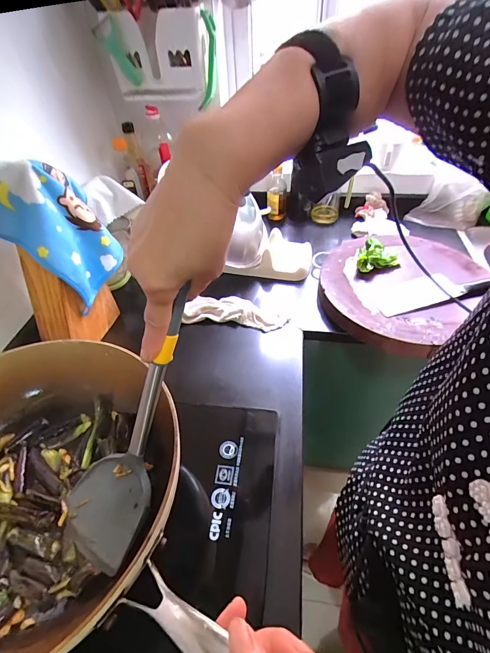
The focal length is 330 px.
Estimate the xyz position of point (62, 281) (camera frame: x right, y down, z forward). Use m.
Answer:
(-0.301, -0.074, 0.546)

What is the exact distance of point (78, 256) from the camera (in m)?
0.555

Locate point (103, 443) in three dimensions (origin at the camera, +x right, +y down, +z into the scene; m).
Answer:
(-0.171, 0.142, 0.398)

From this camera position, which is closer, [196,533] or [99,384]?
[99,384]

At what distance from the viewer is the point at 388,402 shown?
32.74 inches

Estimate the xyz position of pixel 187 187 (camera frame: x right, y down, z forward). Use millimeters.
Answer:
(-38, -91, 219)

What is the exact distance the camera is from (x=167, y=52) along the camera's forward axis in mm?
723

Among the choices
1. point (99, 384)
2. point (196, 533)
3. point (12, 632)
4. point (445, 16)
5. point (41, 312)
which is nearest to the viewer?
point (445, 16)

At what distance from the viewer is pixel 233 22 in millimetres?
852

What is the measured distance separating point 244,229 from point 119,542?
604mm

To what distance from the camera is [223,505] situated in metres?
0.438

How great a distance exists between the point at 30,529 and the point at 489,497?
16.52 inches

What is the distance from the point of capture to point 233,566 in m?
0.654

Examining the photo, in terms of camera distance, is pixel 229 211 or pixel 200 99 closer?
pixel 229 211

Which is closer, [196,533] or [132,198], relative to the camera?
[196,533]

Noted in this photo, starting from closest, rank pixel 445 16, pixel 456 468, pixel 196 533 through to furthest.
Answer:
pixel 456 468, pixel 445 16, pixel 196 533

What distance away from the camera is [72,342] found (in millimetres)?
416

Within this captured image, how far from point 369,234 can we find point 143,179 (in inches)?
25.18

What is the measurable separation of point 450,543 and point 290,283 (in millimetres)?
629

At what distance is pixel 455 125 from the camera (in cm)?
22.6

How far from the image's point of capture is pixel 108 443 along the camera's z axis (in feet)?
1.313

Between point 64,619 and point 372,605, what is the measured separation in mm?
281

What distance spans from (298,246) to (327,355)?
279 mm
